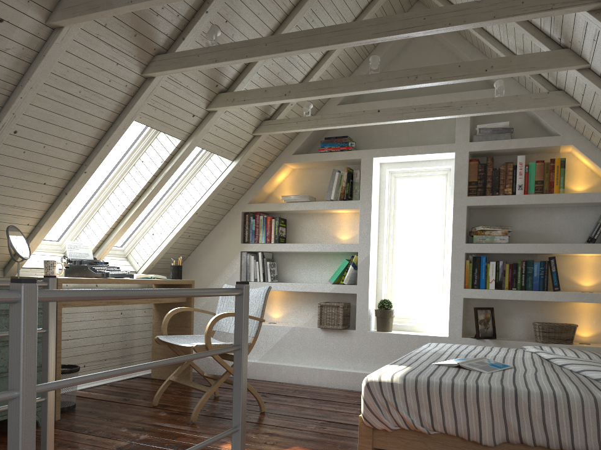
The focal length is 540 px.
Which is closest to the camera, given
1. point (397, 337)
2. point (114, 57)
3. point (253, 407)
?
point (114, 57)

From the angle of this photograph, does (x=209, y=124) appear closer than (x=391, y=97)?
Yes

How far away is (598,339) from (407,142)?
1.98 m

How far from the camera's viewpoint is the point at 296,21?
340cm

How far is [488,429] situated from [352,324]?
241cm

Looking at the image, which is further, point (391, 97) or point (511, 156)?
point (391, 97)

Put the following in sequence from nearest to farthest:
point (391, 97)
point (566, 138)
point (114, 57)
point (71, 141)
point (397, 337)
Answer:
point (114, 57)
point (71, 141)
point (566, 138)
point (397, 337)
point (391, 97)

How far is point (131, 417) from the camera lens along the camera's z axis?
9.97 feet

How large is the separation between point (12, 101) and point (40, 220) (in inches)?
35.8

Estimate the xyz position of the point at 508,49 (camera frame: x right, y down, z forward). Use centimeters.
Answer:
(125, -105, 343)

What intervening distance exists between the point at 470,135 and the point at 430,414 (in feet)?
8.07

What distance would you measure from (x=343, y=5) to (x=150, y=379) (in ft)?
10.0

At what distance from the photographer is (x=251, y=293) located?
11.5 feet

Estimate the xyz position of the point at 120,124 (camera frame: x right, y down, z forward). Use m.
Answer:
(-0.98, -0.54, 3.03)

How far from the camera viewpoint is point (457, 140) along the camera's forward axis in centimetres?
397

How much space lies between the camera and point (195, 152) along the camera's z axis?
165 inches

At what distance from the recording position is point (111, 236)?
148 inches

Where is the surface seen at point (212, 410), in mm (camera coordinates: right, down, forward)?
(-548, 1149, 3245)

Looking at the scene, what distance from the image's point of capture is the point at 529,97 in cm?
330

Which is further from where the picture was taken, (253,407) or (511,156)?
(511,156)

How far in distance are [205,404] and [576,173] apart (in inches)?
117

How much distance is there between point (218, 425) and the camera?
2.94 meters

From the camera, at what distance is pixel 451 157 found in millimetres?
4138
